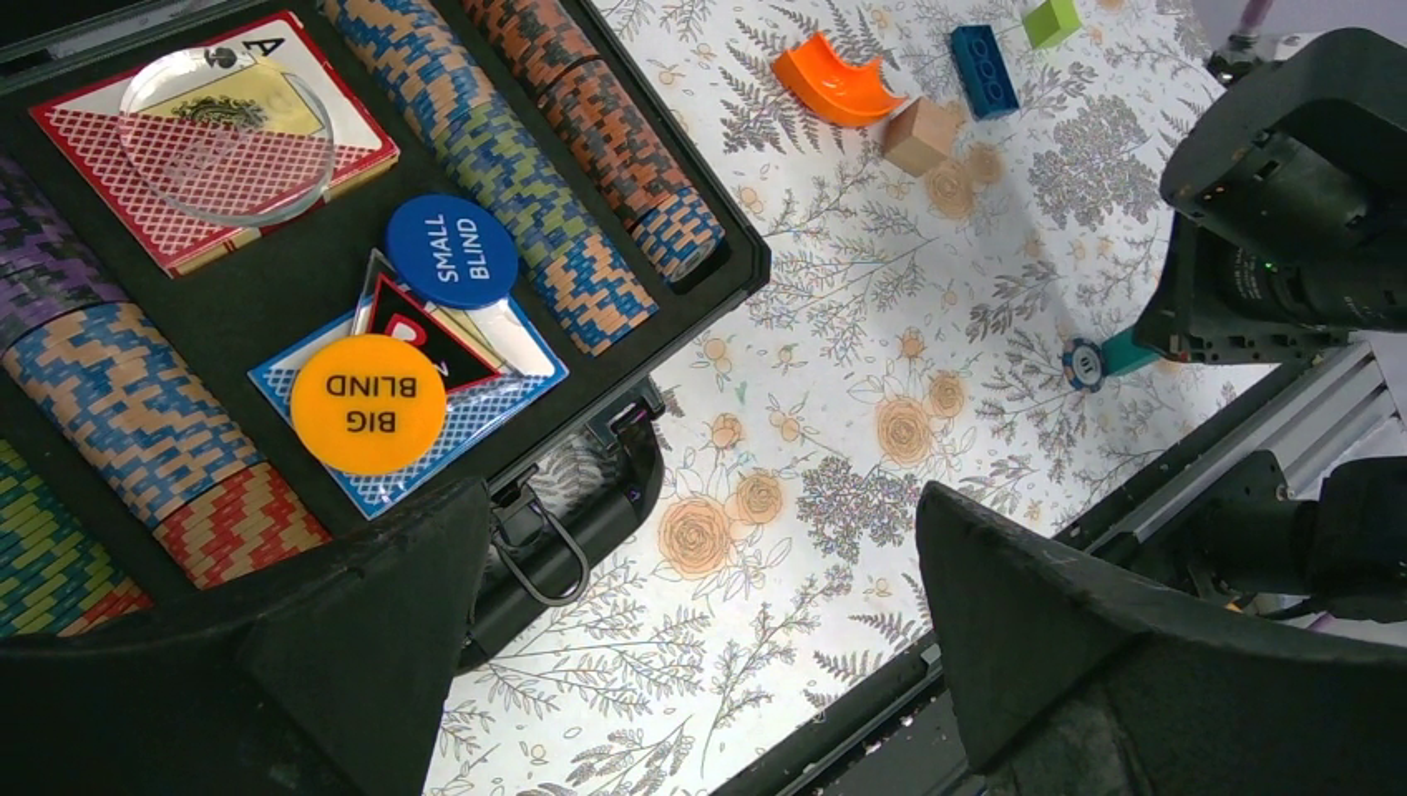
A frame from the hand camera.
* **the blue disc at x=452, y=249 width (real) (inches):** 2
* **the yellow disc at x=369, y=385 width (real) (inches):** 2
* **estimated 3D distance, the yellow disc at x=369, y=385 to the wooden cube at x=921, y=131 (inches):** 14
